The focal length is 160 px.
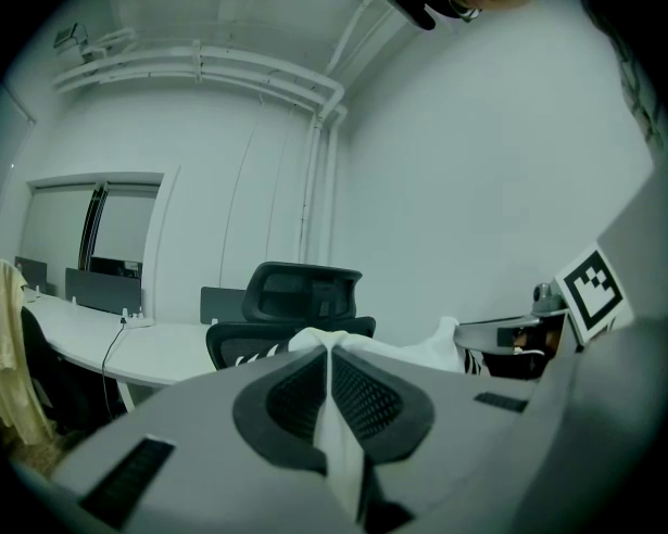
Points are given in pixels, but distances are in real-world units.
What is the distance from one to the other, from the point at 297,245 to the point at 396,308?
2.633ft

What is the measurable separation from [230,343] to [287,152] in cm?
148.9

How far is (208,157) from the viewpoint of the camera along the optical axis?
90.9 cm

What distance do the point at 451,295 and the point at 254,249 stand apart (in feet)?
4.039

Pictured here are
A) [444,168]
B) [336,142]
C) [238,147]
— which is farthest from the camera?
[336,142]

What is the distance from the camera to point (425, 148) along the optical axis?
0.833 m

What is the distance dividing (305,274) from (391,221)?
898 mm

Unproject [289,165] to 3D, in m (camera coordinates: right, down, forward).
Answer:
(-0.374, -0.865, 1.232)

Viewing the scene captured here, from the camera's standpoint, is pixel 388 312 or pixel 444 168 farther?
pixel 388 312

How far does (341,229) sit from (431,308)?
990mm

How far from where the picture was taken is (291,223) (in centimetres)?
123.1

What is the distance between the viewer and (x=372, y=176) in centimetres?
125.9

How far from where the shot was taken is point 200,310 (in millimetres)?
809

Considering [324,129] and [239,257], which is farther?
[324,129]

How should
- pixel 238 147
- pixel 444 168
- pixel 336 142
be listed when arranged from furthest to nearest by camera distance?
1. pixel 336 142
2. pixel 238 147
3. pixel 444 168

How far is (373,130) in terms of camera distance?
1.259 m

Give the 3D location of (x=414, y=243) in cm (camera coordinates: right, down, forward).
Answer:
(47.4, -13.7, 90.8)

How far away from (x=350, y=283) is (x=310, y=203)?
993mm

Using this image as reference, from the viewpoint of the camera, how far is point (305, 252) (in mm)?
1253

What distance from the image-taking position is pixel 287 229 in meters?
1.213

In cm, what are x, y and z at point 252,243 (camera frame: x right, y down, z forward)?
(-57.9, -16.7, 108.5)

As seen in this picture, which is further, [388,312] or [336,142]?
[336,142]

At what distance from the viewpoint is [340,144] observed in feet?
4.979
